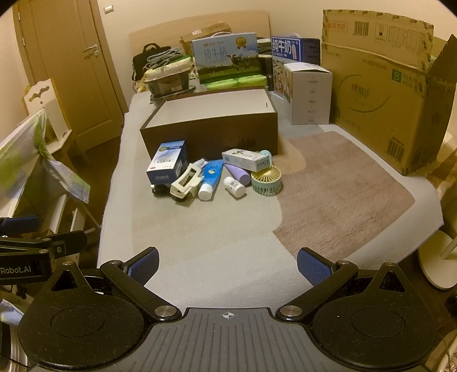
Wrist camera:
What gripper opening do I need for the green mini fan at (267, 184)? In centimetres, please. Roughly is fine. I'd estimate 6 centimetres.
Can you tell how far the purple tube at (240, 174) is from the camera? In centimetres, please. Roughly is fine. Around 45 centimetres.
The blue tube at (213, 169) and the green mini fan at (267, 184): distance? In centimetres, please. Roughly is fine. That's roughly 15 centimetres.
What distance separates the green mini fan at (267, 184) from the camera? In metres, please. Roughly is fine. It's about 0.42 metres away.
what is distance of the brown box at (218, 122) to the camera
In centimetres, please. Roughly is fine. Depth: 47 centimetres.
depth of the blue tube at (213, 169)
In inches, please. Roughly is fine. Close to 20 inches.
